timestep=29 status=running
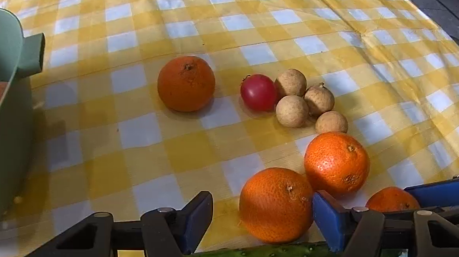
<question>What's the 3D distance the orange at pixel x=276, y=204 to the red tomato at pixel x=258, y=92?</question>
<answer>100 millimeters.</answer>
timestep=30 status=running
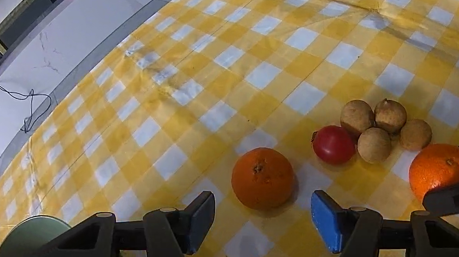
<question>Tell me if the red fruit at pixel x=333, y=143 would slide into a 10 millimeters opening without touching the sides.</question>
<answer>No.</answer>
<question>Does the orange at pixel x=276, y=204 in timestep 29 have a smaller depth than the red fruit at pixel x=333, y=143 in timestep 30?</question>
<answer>Yes.</answer>
